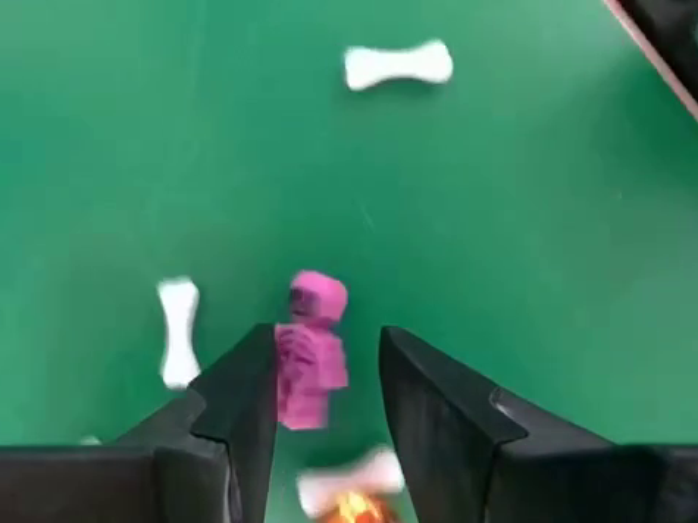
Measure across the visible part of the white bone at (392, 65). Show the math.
Physical span: about 2.6 cm
Endpoints: (346, 69), (452, 60)
Span in the image = sqrt((452 - 346)^2 + (69 - 60)^2) = 106 px
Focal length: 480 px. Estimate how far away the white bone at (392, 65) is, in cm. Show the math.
Depth = focal length * physical span / span in the image = 480 * 2.6 / 106 = 11.8 cm
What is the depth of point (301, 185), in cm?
11.7
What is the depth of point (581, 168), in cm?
11.7
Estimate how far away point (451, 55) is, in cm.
11.8
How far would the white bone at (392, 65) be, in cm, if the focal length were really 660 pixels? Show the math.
Depth = focal length * physical span / span in the image = 660 * 2.6 / 106 = 16.2 cm
